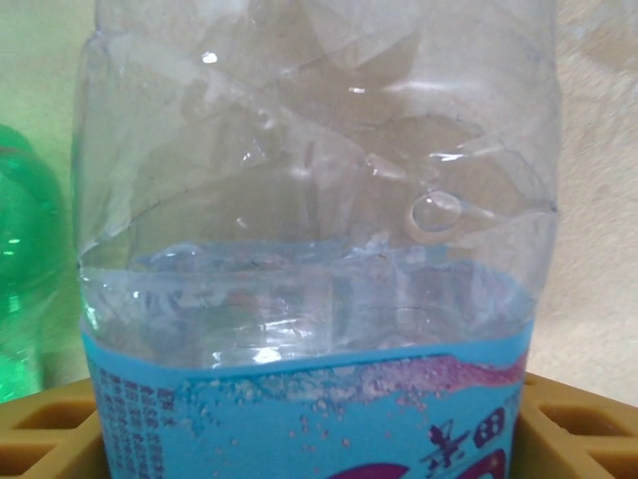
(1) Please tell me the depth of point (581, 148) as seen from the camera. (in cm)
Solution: 9.6 centimetres
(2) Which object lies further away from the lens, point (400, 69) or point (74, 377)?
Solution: point (74, 377)
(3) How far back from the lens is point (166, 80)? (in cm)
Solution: 9.8 centimetres
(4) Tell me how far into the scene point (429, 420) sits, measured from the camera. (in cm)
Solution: 5.0 centimetres
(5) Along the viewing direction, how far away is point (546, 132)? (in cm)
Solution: 9.5 centimetres
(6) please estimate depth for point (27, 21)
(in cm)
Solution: 9.4 centimetres
